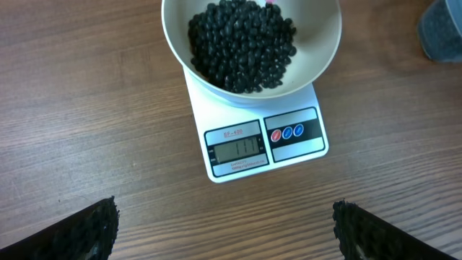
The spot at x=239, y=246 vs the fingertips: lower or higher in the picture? Lower
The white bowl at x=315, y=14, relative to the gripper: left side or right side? Right
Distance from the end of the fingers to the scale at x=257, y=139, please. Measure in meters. Around 0.188 meters
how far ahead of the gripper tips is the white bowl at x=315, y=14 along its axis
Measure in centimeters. Around 21.1 centimeters
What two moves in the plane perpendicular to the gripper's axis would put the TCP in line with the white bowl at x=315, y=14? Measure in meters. 0.090 meters to the right, then 0.074 meters up
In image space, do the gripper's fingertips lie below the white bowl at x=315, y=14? Yes
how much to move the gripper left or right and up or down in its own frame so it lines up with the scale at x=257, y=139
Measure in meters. 0.030 meters to the right, then 0.060 meters down
